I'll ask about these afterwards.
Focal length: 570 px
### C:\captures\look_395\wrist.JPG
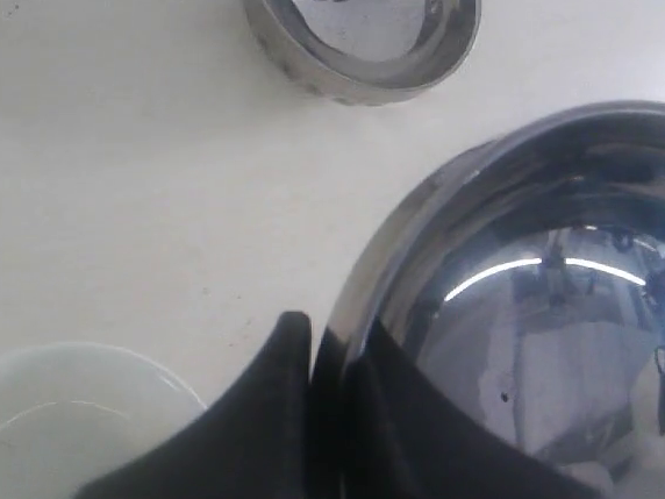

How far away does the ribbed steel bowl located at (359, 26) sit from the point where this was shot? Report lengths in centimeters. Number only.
36.8

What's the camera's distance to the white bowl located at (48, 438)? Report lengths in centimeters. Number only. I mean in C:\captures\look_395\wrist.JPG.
25.7

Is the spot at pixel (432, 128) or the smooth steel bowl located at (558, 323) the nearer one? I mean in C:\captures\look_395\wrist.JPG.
smooth steel bowl located at (558, 323)

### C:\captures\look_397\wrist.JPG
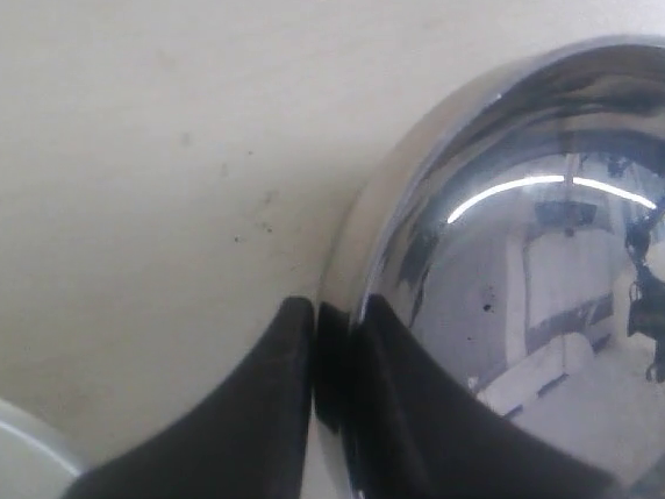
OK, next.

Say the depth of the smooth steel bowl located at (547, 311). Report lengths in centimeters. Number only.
15.9

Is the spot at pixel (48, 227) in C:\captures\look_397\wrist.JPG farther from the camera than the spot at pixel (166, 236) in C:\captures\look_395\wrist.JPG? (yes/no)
no

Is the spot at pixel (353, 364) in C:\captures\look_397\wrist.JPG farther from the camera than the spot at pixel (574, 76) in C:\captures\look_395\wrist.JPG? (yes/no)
no

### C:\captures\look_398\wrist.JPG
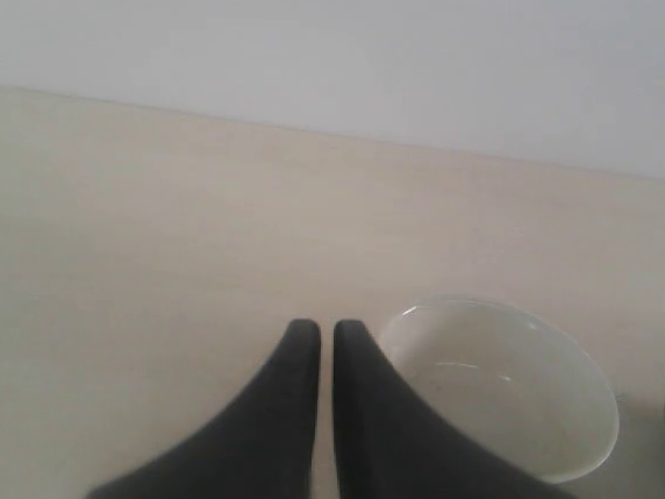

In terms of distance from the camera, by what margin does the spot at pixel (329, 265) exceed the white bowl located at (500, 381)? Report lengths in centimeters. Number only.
9.9

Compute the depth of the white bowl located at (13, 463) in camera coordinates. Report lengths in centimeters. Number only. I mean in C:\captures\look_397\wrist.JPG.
13.9

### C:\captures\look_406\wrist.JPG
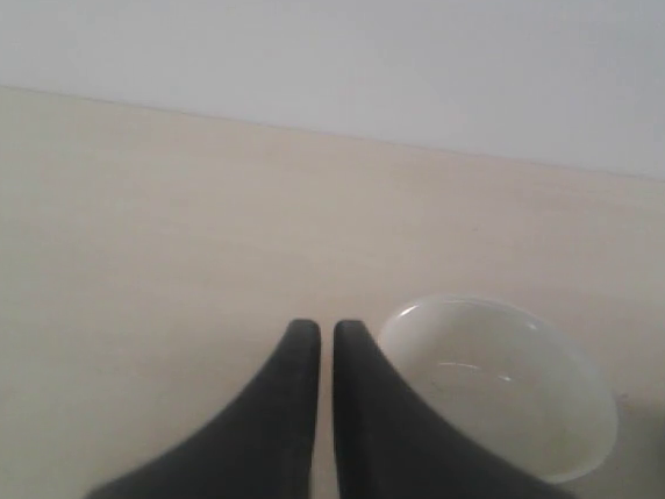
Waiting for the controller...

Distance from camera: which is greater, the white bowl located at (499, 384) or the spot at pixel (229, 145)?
spot at pixel (229, 145)

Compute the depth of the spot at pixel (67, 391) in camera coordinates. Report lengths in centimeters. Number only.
34.0

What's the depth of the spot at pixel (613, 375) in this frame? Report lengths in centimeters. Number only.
40.2

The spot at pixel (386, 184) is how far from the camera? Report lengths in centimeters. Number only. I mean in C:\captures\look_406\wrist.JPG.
59.6

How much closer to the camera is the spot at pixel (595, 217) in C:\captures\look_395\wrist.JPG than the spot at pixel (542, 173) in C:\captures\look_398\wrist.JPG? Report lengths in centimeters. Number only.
50.1

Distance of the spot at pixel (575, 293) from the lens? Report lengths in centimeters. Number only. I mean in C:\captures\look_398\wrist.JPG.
47.6

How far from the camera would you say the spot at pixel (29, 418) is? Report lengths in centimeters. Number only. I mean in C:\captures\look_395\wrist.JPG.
25.7

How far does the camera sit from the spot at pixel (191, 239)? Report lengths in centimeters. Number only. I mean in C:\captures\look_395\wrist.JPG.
30.3

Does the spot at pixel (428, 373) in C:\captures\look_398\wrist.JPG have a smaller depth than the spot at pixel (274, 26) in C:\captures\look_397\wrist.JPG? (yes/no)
no

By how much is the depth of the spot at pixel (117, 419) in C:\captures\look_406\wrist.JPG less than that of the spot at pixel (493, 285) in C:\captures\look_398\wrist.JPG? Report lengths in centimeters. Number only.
14.4

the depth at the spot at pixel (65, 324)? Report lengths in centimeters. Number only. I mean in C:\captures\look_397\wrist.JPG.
14.8

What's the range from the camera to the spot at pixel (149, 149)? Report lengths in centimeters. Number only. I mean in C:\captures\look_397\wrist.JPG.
15.2

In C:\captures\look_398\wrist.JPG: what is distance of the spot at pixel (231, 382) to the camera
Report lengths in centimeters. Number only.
35.7

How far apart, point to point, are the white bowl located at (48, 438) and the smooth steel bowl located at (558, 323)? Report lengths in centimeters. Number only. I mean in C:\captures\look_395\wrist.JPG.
22.0

